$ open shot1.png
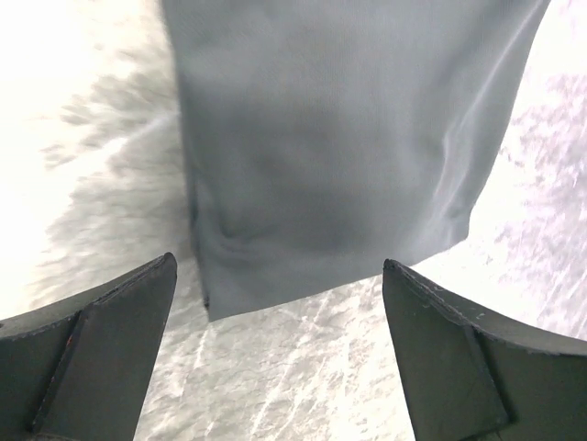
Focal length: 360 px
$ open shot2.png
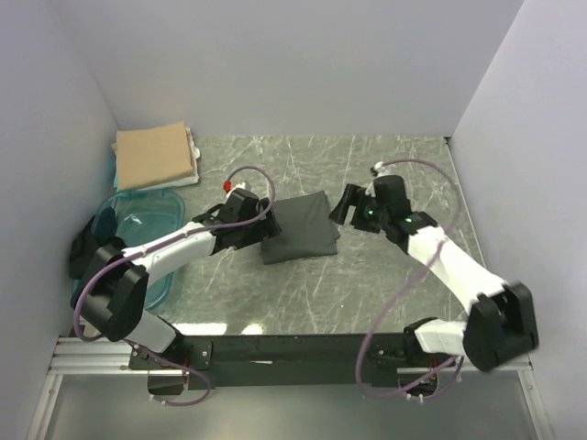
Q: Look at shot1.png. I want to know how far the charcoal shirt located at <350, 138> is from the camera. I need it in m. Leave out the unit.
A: 0.217
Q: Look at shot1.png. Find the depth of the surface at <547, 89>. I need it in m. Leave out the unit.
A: 0.302
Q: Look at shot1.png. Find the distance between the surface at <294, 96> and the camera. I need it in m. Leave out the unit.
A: 0.200
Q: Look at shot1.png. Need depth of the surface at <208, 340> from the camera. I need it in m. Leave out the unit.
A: 0.225
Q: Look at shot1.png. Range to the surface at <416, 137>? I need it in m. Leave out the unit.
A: 0.241
